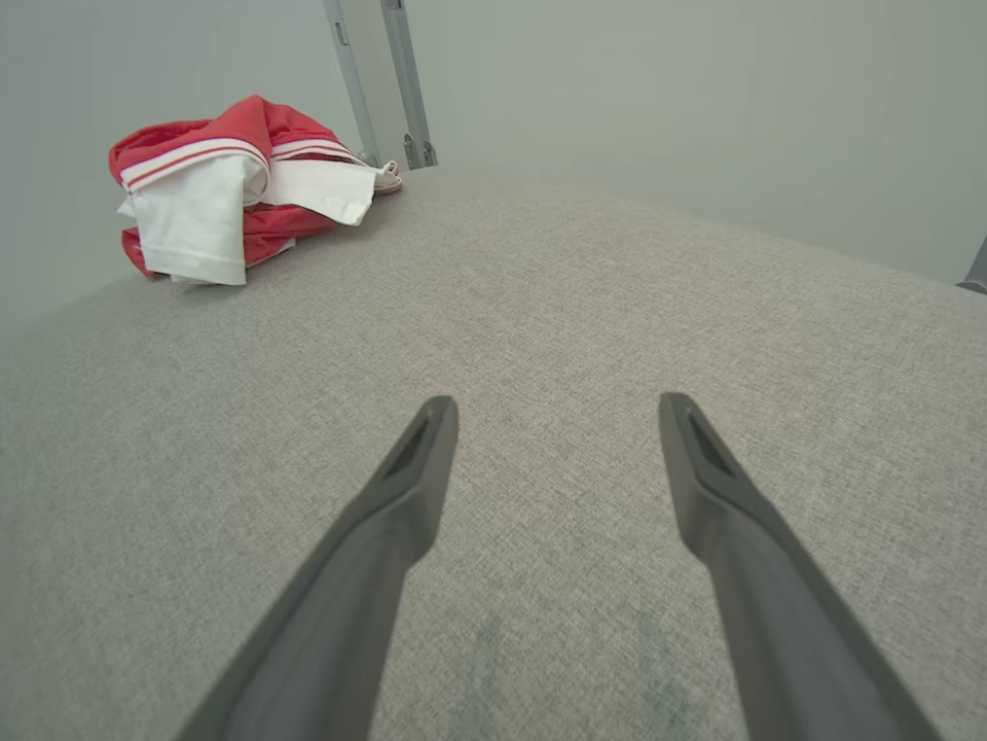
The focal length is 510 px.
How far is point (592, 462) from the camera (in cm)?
18.9
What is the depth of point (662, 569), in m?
0.157
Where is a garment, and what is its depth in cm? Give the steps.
Pixel: (245, 181)
Opposite edges: (137, 222), (357, 158)
Apparent size = √((357 − 137)² + (222 − 158)²) = 229 px
Real size ≈ 14.8 cm
Depth = focal length × real size ÷ apparent size = 510 × 14.8 ÷ 229 = 33.0 cm
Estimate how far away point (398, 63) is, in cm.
86.6
